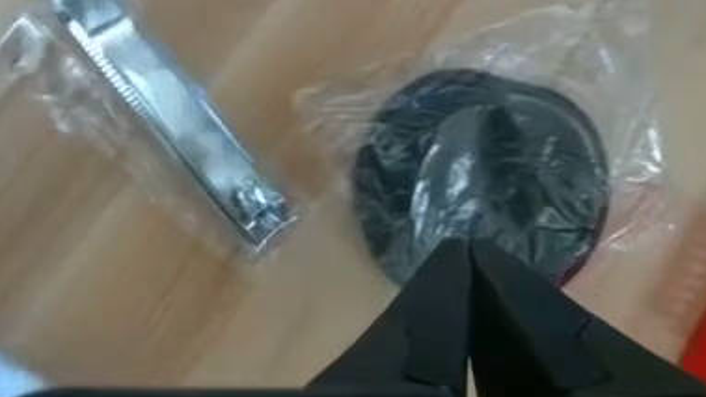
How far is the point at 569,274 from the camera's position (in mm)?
212

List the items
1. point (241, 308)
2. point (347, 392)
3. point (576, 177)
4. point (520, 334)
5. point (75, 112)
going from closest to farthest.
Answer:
point (347, 392) → point (520, 334) → point (75, 112) → point (241, 308) → point (576, 177)

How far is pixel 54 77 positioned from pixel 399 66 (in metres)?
0.091

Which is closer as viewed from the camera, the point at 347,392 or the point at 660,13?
the point at 347,392

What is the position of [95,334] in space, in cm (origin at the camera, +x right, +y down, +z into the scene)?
(-6.4, 3.4, 16.2)

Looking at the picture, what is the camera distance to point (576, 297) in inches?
8.63

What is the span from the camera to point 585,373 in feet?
0.194

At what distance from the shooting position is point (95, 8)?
15.0 centimetres

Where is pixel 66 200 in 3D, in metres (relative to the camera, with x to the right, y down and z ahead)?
(-0.069, 0.000, 0.155)

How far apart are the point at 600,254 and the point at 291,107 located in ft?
0.426

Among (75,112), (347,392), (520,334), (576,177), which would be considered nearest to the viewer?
(347,392)

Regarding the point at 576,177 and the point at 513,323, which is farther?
the point at 576,177

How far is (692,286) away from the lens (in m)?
0.243

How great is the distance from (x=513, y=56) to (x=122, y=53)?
11.9 centimetres

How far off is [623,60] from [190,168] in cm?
15.7

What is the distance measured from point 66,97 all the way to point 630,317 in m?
0.208

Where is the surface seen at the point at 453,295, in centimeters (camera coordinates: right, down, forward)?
(1.3, 1.3, 8.0)

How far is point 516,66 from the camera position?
0.643ft

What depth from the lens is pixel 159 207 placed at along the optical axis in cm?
16.3

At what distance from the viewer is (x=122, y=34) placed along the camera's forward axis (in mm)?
152

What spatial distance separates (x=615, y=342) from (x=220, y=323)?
12.7 centimetres

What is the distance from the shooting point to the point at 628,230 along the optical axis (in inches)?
8.84
